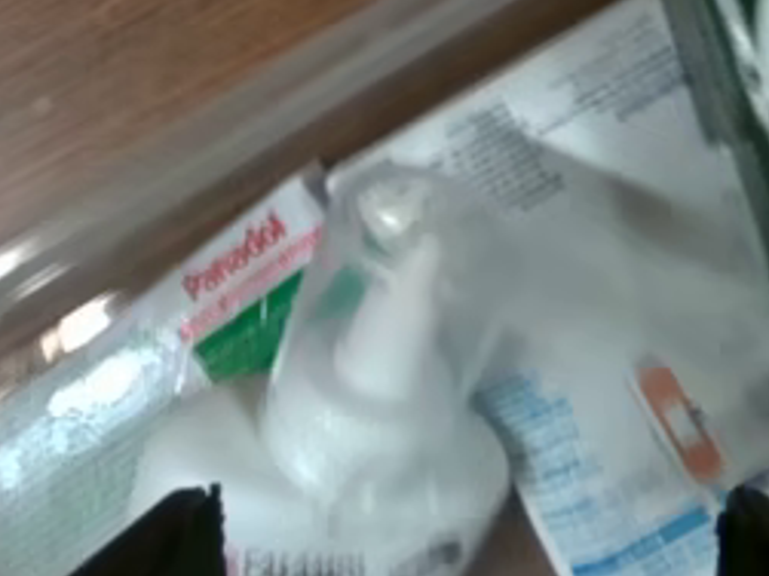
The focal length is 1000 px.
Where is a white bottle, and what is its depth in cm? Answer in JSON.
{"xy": [347, 454], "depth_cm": 15.9}
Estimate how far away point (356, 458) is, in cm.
16.0
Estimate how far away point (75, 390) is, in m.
0.197
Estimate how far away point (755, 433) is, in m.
0.179
